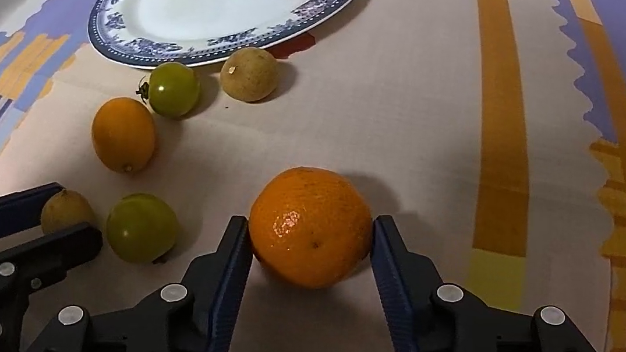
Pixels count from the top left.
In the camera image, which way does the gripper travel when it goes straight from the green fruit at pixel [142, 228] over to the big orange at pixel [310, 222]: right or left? right
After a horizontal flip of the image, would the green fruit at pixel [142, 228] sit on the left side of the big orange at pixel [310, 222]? no
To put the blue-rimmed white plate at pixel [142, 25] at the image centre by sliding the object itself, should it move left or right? right
